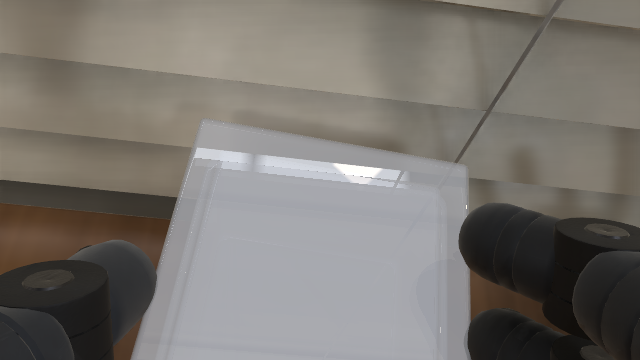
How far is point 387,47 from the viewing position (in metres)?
0.186

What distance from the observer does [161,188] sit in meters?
0.256

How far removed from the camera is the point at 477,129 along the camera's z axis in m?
0.198

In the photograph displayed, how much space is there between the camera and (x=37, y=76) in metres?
0.211

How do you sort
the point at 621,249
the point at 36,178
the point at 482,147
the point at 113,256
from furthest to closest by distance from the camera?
the point at 36,178 → the point at 482,147 → the point at 113,256 → the point at 621,249

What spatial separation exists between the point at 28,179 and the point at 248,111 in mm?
111

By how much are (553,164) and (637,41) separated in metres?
0.059

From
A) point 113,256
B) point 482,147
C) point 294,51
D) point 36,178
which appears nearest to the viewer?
point 113,256

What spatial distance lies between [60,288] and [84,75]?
0.119 meters

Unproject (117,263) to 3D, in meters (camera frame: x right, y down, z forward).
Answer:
(-0.049, 0.020, 0.136)

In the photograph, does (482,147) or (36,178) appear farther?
(36,178)

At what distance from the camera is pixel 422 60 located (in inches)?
7.36

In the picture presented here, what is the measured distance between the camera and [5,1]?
175 mm

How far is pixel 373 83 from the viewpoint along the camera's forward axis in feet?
0.617

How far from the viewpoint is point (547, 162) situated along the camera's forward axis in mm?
231

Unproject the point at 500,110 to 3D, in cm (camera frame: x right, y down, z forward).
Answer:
(6.2, -2.4, 19.3)

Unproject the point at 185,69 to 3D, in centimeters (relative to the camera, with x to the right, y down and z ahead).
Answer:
(-4.4, -3.6, 18.3)

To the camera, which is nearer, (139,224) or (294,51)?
(294,51)

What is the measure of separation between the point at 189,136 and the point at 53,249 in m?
0.076

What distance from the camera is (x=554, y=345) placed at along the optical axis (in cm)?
13.4

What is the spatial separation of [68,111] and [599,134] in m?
0.212

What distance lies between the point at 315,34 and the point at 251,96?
0.046m

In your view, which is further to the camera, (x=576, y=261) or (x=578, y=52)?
(x=578, y=52)
